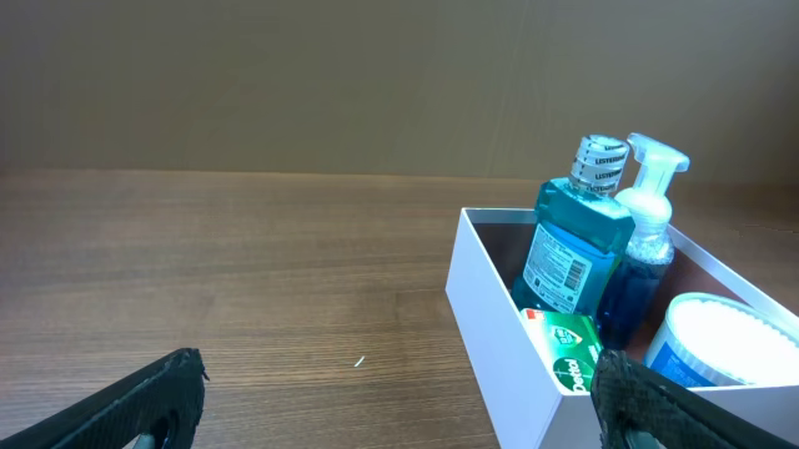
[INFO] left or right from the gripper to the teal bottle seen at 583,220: Right.
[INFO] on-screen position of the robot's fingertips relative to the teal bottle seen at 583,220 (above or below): Below.
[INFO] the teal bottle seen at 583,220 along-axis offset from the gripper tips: 19.2 cm.
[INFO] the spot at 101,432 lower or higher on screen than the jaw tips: Lower.
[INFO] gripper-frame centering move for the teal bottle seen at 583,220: 13.3 cm to the right / 5.2 cm down.
